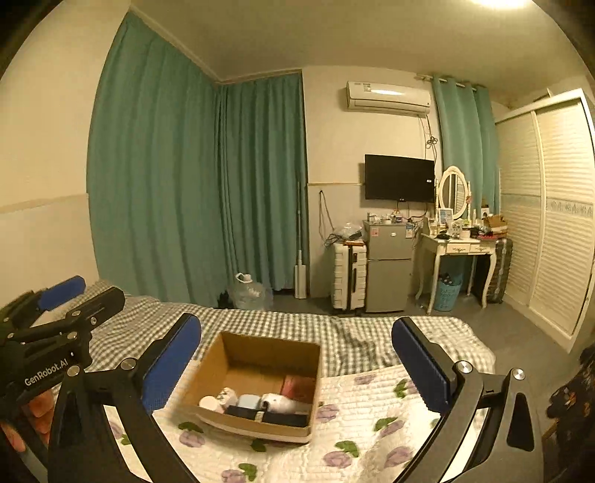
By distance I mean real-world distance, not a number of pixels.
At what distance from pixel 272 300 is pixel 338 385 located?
179.6 cm

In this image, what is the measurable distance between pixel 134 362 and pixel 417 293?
2494 mm

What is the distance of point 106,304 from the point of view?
0.379ft

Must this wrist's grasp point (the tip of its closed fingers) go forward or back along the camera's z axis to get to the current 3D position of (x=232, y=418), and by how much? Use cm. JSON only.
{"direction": "forward", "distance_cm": 14.8}

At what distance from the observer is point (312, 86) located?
6.549 feet

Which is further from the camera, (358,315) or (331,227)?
(331,227)

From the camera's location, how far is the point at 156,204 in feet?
4.411

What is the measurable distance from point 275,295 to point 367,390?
214.4 cm

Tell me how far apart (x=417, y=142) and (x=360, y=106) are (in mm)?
688

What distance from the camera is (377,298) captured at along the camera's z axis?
6.352 feet

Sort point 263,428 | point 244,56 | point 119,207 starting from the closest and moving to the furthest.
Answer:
point 263,428 → point 119,207 → point 244,56

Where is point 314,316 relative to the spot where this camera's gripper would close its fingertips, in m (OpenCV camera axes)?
(0.052, 0.169, 0.556)

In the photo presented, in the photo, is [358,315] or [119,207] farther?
[358,315]

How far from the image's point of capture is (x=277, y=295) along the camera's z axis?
2.495 m

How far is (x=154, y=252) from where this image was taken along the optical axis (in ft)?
4.427

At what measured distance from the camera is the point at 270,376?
18.11 inches

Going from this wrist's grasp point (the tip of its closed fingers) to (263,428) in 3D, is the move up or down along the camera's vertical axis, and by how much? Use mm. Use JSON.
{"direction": "down", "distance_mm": 244}

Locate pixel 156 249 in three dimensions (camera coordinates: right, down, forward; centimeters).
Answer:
(-95.8, -0.1, 135.5)

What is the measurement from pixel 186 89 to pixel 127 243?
1.426m

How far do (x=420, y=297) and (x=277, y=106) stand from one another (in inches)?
99.83

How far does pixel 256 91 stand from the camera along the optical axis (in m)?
2.077

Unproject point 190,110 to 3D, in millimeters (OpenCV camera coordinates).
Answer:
(-953, -1234, 1604)

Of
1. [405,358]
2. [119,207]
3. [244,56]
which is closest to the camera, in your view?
[405,358]

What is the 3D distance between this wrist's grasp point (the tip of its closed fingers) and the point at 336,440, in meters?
0.360

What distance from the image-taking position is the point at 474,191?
1.854m

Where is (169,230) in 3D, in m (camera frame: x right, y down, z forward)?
(-0.939, -0.138, 1.500)

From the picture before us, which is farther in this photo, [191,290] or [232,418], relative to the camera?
[191,290]
